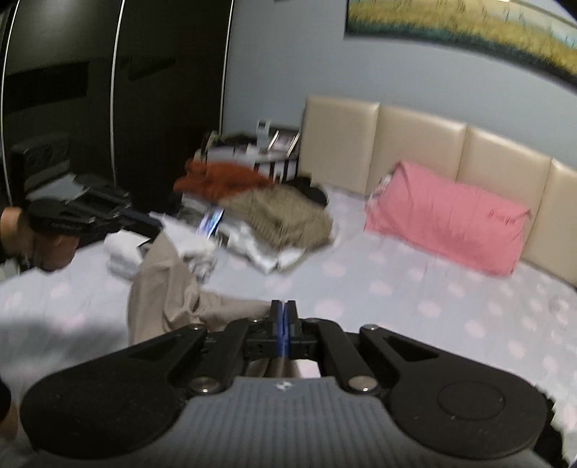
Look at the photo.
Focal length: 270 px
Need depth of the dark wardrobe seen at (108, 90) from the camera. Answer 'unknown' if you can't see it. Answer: about 45.8 inches
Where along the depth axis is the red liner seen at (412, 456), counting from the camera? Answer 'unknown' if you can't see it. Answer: unknown
